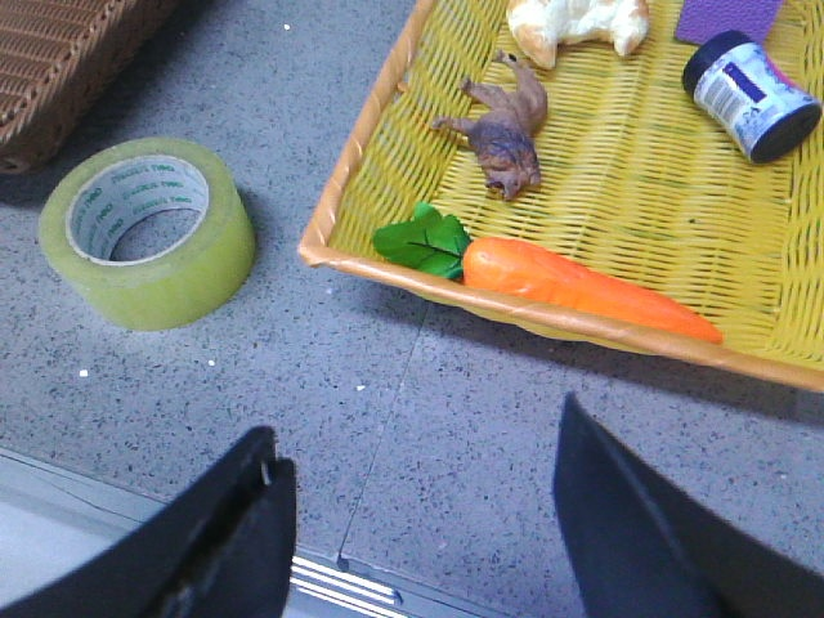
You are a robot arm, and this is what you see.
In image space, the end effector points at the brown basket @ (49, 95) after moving up.
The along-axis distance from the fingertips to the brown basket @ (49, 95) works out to three hundred thirteen millimetres.
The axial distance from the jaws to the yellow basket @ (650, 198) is three hundred millimetres.
